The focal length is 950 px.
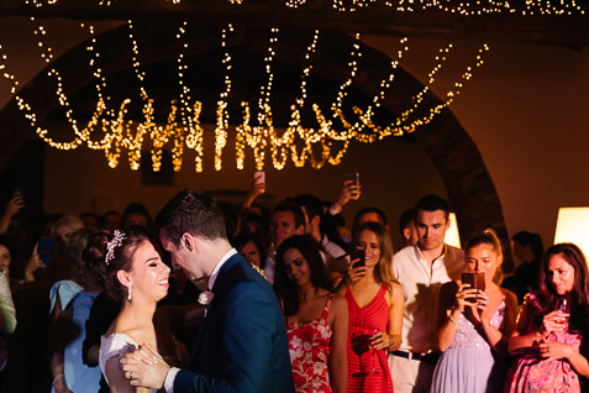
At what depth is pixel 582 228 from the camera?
4.52 meters

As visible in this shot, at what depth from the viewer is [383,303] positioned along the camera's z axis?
14.2ft

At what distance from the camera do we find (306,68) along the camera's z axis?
8523 millimetres

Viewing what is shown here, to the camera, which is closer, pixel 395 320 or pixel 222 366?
pixel 222 366

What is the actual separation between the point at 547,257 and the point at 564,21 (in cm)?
267

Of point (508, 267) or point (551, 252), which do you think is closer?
point (551, 252)

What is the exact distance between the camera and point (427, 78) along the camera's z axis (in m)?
8.73

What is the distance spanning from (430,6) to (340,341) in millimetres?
2881

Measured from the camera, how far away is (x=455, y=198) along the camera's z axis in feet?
29.1

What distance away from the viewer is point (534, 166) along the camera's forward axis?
29.5ft

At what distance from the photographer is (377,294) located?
14.2 ft

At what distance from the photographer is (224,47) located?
29.0 ft

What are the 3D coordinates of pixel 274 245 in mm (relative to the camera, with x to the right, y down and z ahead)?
(-102, 251, 4964)

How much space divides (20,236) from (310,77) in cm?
467

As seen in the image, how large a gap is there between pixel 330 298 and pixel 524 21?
2.94m

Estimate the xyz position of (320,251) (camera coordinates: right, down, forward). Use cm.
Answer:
(11, 24, 421)

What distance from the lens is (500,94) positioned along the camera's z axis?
8.90 meters

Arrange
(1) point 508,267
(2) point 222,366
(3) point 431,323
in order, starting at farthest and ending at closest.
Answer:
(1) point 508,267 > (3) point 431,323 > (2) point 222,366

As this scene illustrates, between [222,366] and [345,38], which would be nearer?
[222,366]

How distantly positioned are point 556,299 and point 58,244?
2.49 m

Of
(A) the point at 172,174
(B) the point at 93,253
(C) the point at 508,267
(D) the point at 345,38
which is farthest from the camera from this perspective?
(A) the point at 172,174

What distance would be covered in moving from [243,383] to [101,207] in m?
11.9

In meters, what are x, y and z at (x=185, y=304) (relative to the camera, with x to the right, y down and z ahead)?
(-0.55, 0.55, 4.91)
